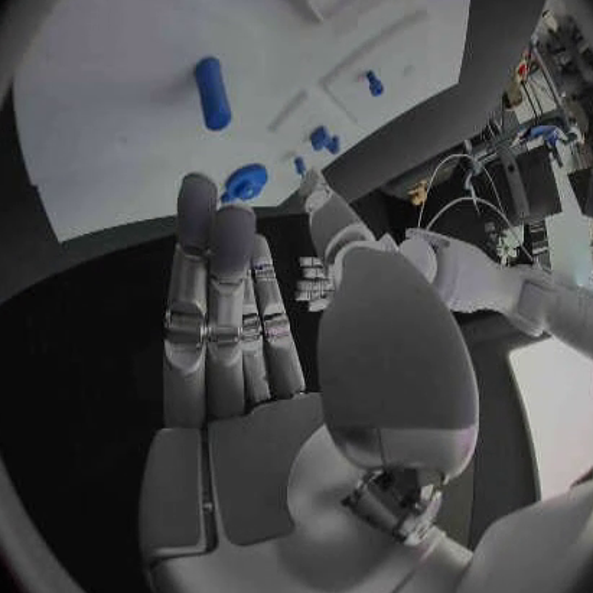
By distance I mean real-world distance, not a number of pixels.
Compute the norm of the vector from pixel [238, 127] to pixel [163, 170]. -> ~3.3 in
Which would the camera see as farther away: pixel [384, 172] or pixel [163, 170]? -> Pixel [384, 172]
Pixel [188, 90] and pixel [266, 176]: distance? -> ~6.2 in
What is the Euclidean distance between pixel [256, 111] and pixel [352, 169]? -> ~12.4 in
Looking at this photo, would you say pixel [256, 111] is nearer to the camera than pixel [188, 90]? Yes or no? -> No
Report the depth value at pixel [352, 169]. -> ~15.5 in
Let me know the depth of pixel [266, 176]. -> ~9.7 in
